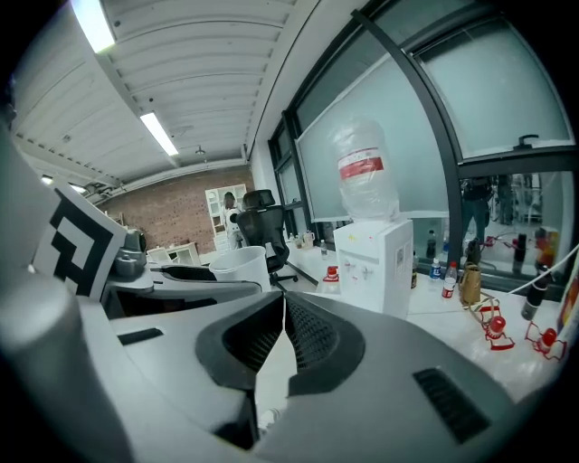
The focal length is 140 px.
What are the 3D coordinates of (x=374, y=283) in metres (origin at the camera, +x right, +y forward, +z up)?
(0.375, 0.511, -0.242)

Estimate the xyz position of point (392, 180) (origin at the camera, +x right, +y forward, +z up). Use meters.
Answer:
(0.442, 0.479, 0.200)

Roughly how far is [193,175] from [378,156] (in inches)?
156.16

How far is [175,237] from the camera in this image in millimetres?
2949

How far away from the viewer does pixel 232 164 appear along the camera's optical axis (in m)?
3.17

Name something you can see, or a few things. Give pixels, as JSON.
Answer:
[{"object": "cup", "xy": [240, 265]}]

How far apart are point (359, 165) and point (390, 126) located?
685mm

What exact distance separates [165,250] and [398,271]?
3.39 m

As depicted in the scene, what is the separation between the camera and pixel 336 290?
0.85 m

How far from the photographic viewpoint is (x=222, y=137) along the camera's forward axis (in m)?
2.44

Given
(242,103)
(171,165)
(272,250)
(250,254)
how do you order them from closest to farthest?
(250,254) < (272,250) < (242,103) < (171,165)

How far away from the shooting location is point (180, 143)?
2.11 meters

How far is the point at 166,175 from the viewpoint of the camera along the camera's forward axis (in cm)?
260.0

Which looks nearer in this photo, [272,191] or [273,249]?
[273,249]

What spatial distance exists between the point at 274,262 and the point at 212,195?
8.704ft

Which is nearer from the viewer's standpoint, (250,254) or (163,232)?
(250,254)

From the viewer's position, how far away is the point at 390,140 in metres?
0.76

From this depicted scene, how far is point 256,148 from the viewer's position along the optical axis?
266.3 centimetres
